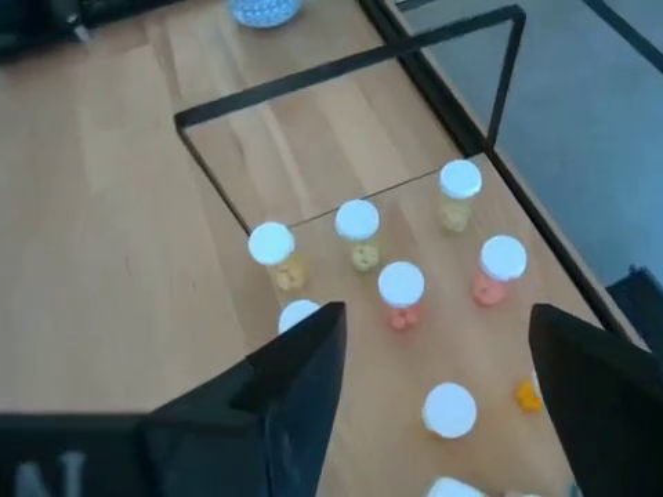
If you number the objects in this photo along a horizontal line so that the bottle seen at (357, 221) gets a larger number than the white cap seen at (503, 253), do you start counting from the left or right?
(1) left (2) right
(2)
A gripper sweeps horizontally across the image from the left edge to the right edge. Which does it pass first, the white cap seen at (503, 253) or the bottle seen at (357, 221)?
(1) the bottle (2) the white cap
(1)
